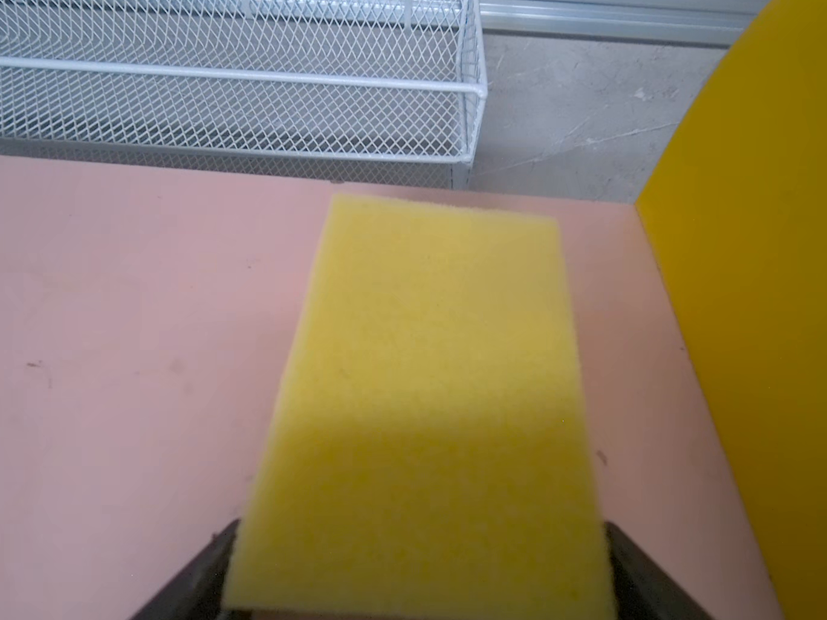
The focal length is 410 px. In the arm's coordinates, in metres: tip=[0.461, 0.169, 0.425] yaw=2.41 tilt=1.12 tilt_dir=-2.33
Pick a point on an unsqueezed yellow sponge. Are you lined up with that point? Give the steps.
Unsqueezed yellow sponge: at (429, 383)
Going straight down, the gripper lands at: (419, 538)
Offset right in the picture ≈ 0.000 m
Offset up in the picture ≈ 0.025 m
Picture right, in the arm's axes = (cos(yaw), sin(yaw)) = (cos(2.41), sin(2.41)) = (-0.744, 0.668)
Picture up, in the arm's axes = (-sin(yaw), cos(yaw)) = (-0.668, -0.744)
Move = offset right × picture right + offset up × picture up = 0.000 × (-0.744, 0.668) + 0.025 × (-0.668, -0.744) = (-0.017, -0.019) m
Target = tip + move = (0.461, 0.169) + (-0.017, -0.019) = (0.444, 0.150) m
Distance to move = √((-0.017)² + (-0.019)²) = 0.025 m
Lined up (within 0.02 m)? 0.025 ≥ 0.02, so no
